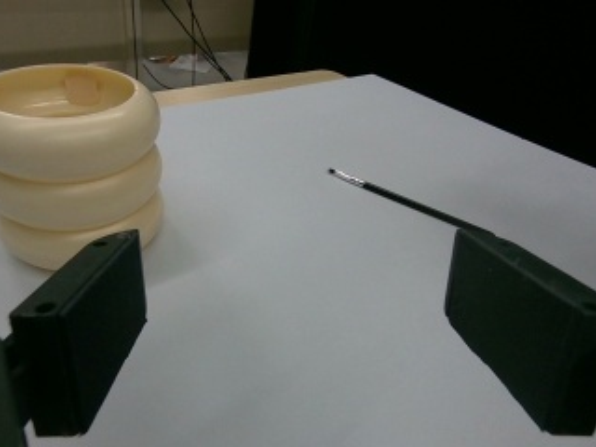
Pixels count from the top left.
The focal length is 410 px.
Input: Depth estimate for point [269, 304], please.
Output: Relative to the camera, point [269, 304] sits at a depth of 24.8 cm.
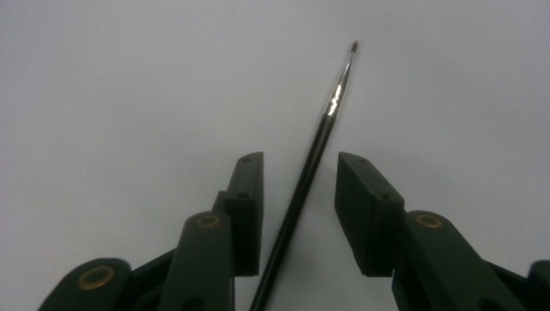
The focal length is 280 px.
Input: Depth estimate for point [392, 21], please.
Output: Relative to the camera, point [392, 21] sits at a depth of 13.2 cm.
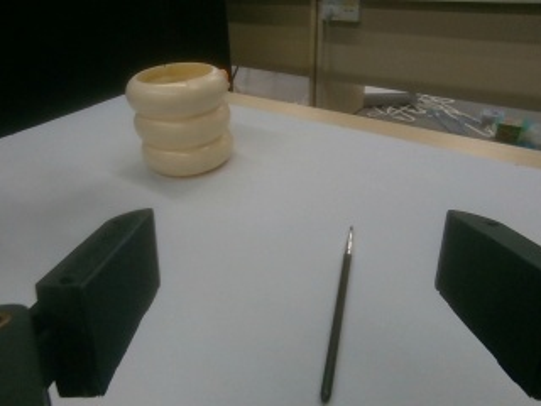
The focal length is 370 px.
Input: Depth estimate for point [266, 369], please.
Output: Relative to the camera, point [266, 369] sits at a depth of 21.0 cm.
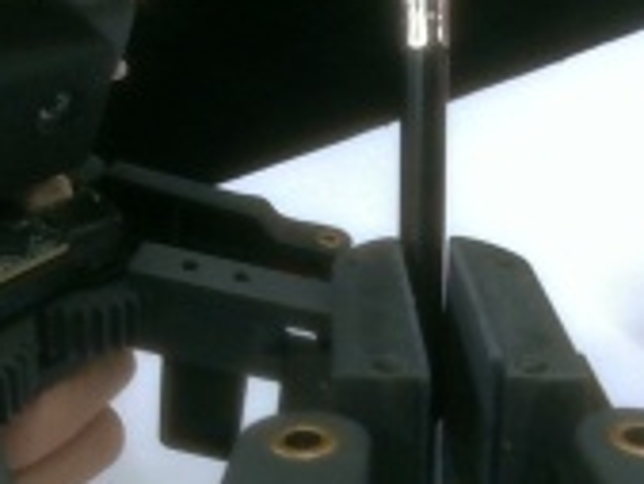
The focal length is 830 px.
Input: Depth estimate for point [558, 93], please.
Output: Relative to the camera, point [558, 93] sits at a depth of 48.5 cm.
